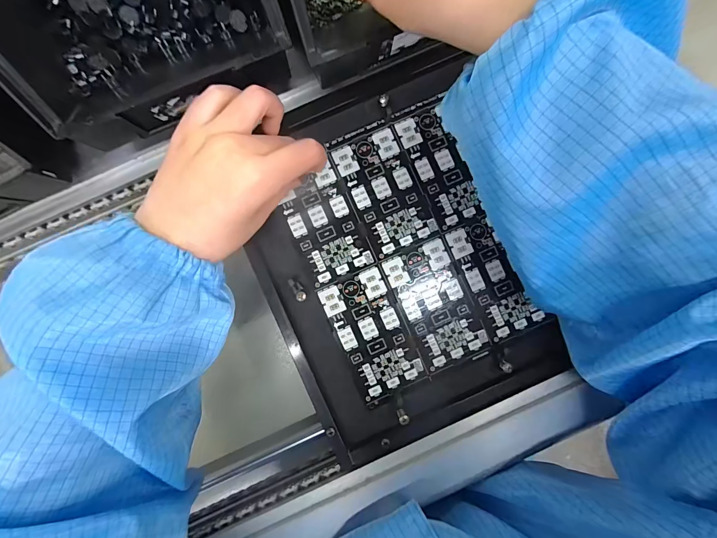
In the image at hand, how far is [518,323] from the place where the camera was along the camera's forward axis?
265 mm

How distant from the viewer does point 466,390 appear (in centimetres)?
26.3

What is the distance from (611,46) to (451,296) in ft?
0.570

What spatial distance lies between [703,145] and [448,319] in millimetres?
173

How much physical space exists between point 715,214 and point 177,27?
34.1 centimetres

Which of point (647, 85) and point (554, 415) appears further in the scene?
point (554, 415)

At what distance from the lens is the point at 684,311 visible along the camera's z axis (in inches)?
6.49

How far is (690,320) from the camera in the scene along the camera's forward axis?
16.1 cm

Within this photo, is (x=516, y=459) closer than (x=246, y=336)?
Yes

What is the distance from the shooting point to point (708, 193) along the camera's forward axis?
0.505ft

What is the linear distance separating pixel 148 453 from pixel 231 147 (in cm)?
18.0

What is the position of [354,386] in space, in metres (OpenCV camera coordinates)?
(-0.003, 0.094, 0.262)

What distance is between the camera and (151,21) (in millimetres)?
235

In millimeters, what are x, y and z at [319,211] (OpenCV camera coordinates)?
(-31, -47, 265)

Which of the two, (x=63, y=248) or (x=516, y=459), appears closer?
(x=63, y=248)

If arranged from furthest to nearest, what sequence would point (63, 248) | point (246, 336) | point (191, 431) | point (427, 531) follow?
point (246, 336) > point (191, 431) > point (427, 531) > point (63, 248)

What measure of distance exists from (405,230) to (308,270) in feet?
0.277

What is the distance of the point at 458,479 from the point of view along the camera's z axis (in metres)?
0.253

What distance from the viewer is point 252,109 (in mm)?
188

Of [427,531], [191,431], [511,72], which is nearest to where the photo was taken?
[511,72]

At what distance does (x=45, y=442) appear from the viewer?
6.66 inches

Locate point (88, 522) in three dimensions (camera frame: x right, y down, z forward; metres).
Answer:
(-0.146, 0.137, 0.177)
